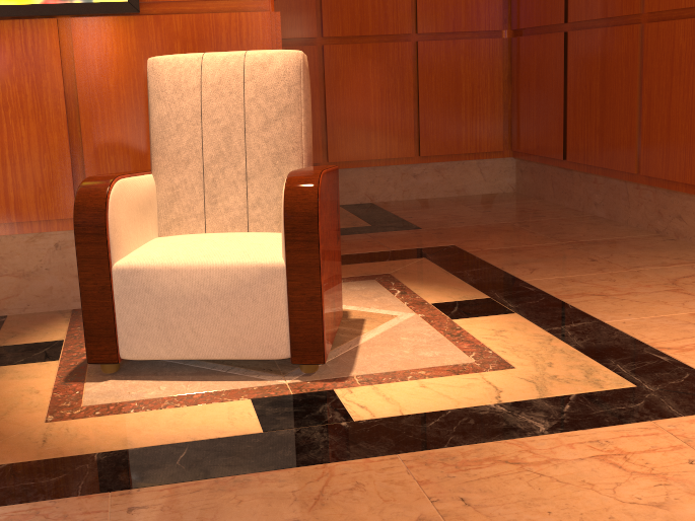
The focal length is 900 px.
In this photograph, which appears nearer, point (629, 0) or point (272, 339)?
point (272, 339)

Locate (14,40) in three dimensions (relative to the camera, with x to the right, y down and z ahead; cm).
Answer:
(-123, -81, 327)

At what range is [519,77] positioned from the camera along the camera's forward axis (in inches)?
233

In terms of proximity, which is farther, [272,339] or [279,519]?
[272,339]

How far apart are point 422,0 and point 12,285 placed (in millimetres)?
3439

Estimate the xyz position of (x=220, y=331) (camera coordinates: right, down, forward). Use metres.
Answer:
(-0.38, 0.21, 2.65)

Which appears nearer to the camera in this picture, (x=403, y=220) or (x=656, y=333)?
(x=656, y=333)

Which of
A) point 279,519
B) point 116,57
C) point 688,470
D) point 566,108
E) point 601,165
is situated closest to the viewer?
point 279,519

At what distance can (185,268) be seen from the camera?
2633mm

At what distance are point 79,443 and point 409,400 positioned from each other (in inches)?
34.2

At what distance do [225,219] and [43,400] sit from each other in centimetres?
83

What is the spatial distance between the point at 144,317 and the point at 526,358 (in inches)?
45.7

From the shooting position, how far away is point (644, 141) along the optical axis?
15.0 feet

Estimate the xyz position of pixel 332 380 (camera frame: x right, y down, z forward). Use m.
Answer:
(-0.04, 0.35, 2.63)

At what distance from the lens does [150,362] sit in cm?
285

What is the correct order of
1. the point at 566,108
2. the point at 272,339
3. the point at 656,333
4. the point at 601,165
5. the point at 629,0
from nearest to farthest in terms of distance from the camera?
the point at 272,339 < the point at 656,333 < the point at 629,0 < the point at 601,165 < the point at 566,108

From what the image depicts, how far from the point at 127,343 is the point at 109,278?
21 centimetres

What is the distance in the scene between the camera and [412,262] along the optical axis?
13.7 ft

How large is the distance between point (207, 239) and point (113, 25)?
1.09 metres

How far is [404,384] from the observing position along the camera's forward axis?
2576 millimetres

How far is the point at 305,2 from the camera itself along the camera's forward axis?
564 centimetres

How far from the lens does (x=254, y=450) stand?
2.16 m

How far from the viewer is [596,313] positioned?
3.22 metres
